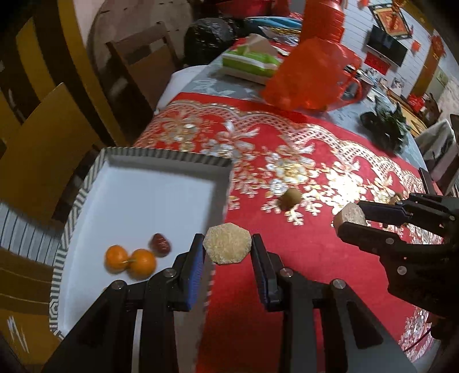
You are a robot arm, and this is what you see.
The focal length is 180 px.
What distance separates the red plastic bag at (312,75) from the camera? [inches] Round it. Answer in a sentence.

The red plastic bag at (312,75) is at a depth of 10 in.

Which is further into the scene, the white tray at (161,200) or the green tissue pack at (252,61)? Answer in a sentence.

When the white tray at (161,200) and the green tissue pack at (252,61) are compared by camera distance, the farther is the green tissue pack.

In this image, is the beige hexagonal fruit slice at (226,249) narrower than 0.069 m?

Yes.

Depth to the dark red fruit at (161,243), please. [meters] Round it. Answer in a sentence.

The dark red fruit at (161,243) lies at roughly 0.19 m from the camera.

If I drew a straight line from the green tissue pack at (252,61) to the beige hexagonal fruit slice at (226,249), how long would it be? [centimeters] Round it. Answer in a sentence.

The estimated distance from the beige hexagonal fruit slice at (226,249) to the green tissue pack at (252,61) is 45 cm.

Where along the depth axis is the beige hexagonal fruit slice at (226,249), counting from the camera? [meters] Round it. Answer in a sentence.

In camera coordinates, the beige hexagonal fruit slice at (226,249) has a depth of 0.11 m.

